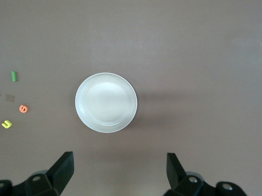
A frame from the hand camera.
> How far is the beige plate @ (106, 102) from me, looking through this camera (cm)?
Looks like 52.8 cm.
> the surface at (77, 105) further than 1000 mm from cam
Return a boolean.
False
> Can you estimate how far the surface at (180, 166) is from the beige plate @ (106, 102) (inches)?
About 16.7 in.
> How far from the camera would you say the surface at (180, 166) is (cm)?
Depth: 12.4 cm.
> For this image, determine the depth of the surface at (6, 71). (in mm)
Estimated at 511 mm.
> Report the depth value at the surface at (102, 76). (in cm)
About 50.4 cm.
